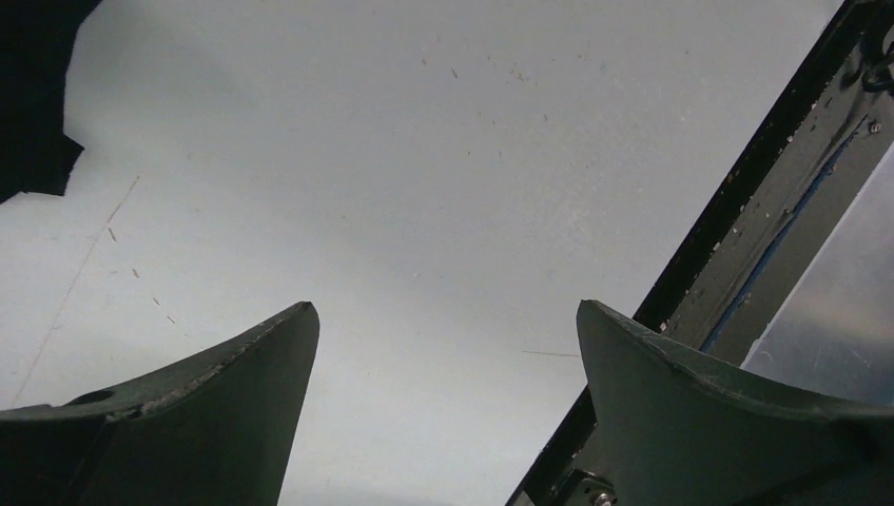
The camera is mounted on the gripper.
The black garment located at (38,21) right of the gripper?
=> No.
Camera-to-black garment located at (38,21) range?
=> 15.1 centimetres.
